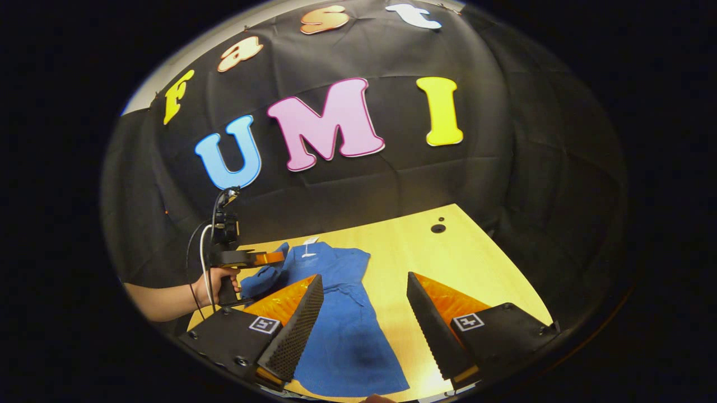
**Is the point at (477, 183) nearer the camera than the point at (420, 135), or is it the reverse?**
point at (420, 135)

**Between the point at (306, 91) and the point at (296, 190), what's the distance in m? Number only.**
0.418

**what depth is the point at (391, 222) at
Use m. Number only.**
0.723

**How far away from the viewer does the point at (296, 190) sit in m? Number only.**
0.657

